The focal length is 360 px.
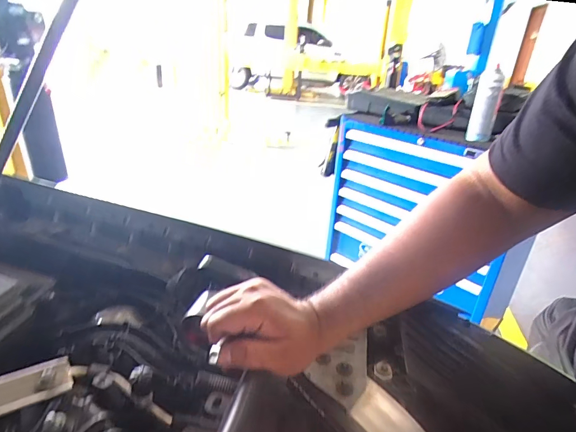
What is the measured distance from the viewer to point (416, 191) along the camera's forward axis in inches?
51.43

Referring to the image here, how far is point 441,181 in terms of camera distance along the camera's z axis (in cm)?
121.3

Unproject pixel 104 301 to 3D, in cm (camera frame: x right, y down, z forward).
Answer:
(-24.7, 11.6, 48.4)

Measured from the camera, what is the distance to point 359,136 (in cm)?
134.2

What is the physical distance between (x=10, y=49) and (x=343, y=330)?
1.631m

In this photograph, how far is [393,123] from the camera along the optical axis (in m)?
1.235

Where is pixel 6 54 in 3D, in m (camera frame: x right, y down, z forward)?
(-1.049, -0.605, 1.344)

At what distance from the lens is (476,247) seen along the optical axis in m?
0.356

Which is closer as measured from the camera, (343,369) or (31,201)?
(343,369)

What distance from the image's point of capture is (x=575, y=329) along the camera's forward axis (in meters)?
0.519

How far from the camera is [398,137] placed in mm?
1221

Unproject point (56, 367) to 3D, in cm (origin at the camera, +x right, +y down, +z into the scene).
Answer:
(-22.0, 14.4, 34.2)

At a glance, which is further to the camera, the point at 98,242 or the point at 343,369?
the point at 98,242

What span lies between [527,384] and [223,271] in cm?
40.2

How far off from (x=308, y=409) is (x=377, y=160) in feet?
3.507

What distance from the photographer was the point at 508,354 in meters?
0.468

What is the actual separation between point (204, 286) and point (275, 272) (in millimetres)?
128

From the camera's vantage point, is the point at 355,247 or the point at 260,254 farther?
the point at 355,247

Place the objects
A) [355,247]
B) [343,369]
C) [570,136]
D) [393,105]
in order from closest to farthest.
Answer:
[570,136] → [343,369] → [393,105] → [355,247]

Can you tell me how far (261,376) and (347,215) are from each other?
4.144 ft

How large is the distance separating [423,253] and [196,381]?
0.266 meters

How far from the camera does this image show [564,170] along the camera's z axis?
0.275m

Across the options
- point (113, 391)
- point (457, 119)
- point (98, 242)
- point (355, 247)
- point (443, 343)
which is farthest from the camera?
point (355, 247)
